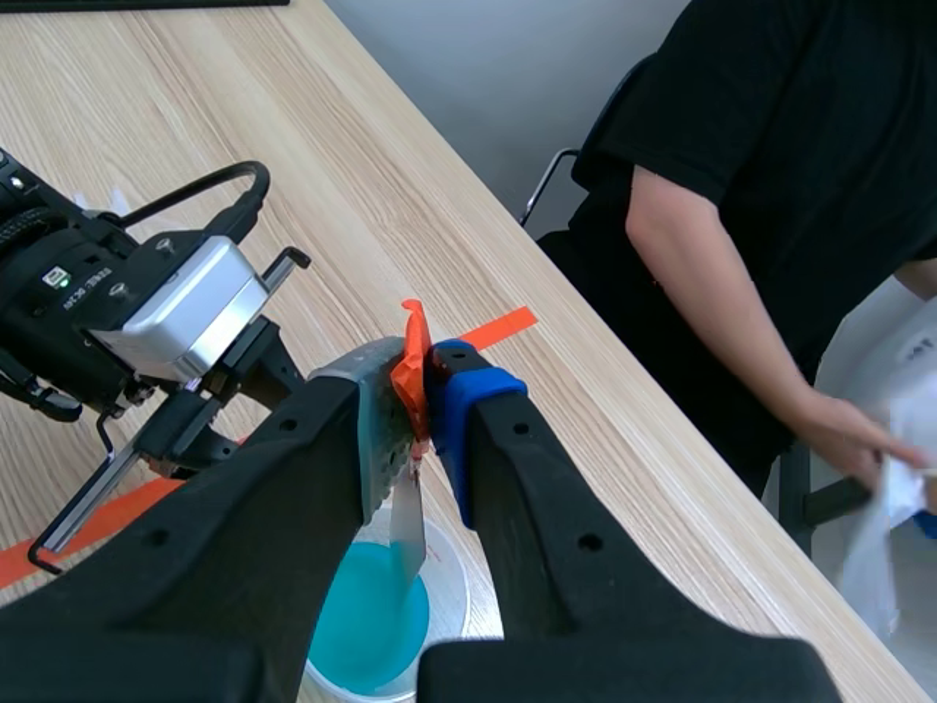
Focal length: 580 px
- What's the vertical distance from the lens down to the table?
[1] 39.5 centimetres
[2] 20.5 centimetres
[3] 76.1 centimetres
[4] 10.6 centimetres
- 1
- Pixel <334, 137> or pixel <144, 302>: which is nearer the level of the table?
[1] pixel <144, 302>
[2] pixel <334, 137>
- 2
